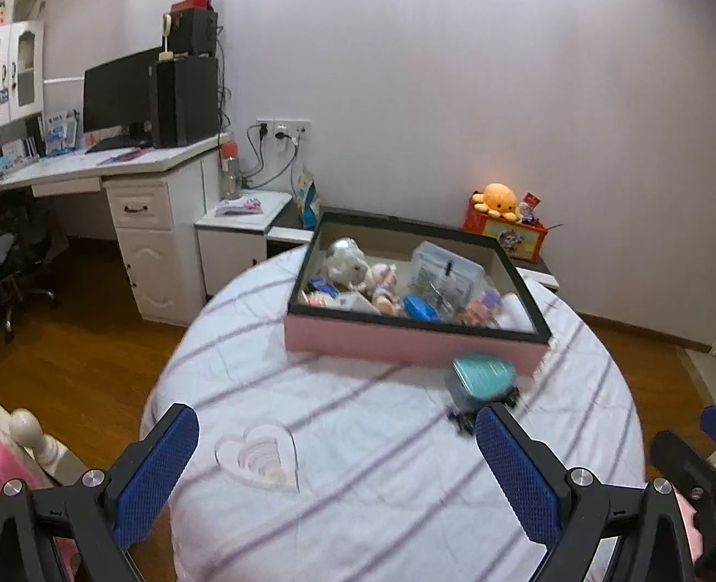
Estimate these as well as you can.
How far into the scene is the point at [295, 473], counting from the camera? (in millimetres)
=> ~226 mm
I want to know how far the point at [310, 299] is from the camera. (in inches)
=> ~13.6 in
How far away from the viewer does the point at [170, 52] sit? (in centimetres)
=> ~87.4 cm
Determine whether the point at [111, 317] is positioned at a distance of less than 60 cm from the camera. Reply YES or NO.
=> NO
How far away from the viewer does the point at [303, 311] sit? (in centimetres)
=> ~31.2 cm
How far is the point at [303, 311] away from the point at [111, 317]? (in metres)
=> ~1.487 m
